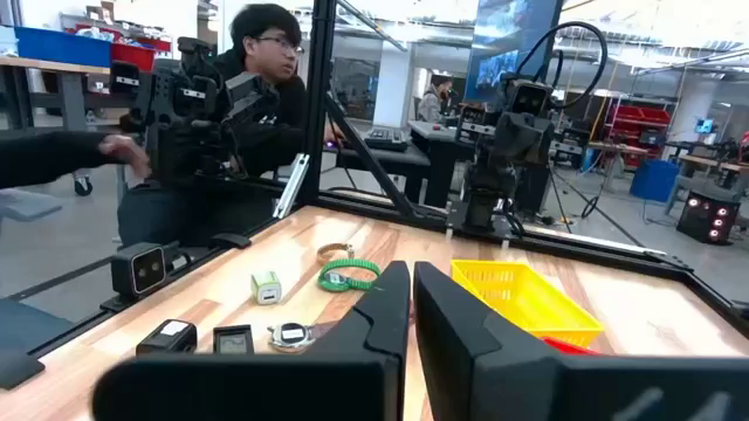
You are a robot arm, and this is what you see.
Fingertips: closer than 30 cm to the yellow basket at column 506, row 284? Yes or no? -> no
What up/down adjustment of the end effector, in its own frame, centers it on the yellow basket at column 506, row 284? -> 20.7 cm down
